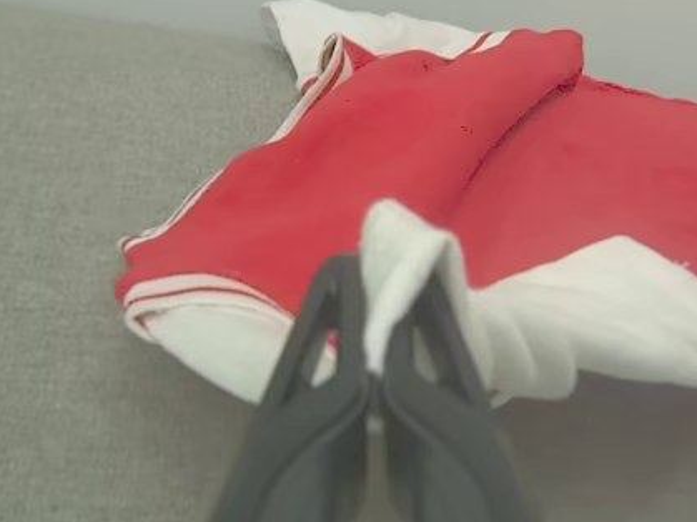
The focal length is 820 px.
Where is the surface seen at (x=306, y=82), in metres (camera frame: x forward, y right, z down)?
(0.377, -0.019, -0.083)

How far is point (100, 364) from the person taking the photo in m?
0.242

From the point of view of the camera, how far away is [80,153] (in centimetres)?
31.1

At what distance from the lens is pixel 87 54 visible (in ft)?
1.210

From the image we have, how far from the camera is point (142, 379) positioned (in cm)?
24.1

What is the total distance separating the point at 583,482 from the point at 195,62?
0.833ft

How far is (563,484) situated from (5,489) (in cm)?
15.2

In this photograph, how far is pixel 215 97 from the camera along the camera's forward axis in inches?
14.14

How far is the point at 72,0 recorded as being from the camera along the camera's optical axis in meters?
0.578

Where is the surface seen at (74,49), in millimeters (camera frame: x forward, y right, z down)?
(371, -123, -96)

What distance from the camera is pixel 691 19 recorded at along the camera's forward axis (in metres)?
0.620

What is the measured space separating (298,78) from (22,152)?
13.1 centimetres

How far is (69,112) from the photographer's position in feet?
1.083

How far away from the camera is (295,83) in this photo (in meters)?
0.382

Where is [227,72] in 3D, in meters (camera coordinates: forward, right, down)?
(0.380, -0.056, -0.088)
